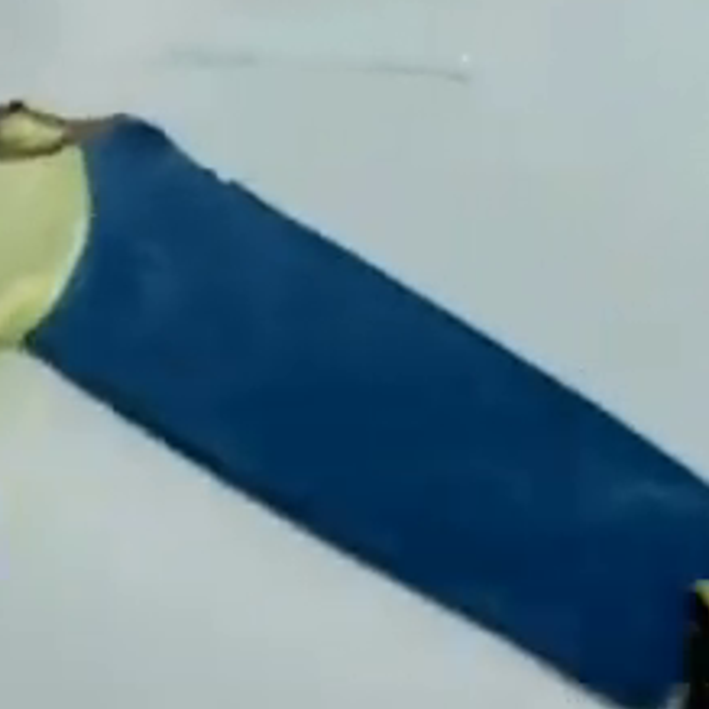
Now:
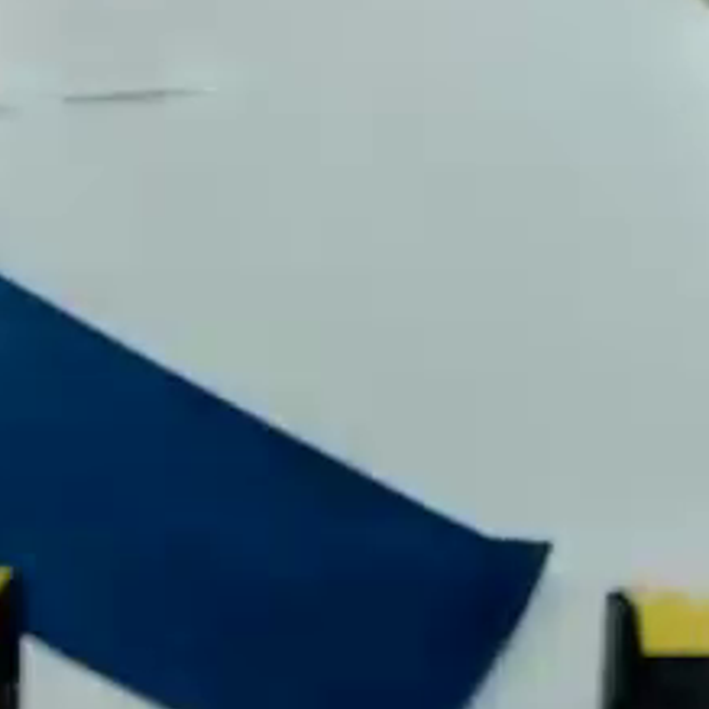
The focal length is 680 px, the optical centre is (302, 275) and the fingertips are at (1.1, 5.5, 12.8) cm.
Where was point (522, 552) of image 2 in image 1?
out of view
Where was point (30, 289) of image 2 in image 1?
[318, 231]
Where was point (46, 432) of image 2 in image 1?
[354, 363]
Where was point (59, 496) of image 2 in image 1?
[369, 423]
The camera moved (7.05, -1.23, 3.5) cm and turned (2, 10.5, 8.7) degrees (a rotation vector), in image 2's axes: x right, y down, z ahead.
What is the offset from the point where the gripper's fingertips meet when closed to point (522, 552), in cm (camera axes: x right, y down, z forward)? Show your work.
Match in image 1: out of view, so can't triangulate
Estimated depth ≈ 18.5 cm
Right of the camera ≈ 6.6 cm
Down from the camera ≈ 8.3 cm
From the fingertips = (right, down, depth) - fingertips = (6.6, 8.3, 18.5) - (1.1, 5.5, 12.8) = (5.5, 2.8, 5.7) cm
Would closing now pinch that exact spot? no
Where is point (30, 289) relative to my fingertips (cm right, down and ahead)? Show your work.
Match in image 1: (318, 231)
Lens distortion: too large to triangulate
Estimated depth ≈ 31.1 cm
Right of the camera ≈ -13.2 cm
Down from the camera ≈ 0.7 cm
From the fingertips = (right, down, depth) - fingertips = (-13.2, 0.7, 31.1) - (1.1, 5.5, 12.8) = (-14.3, -4.8, 18.3) cm
Would closing now pinch that exact spot? no
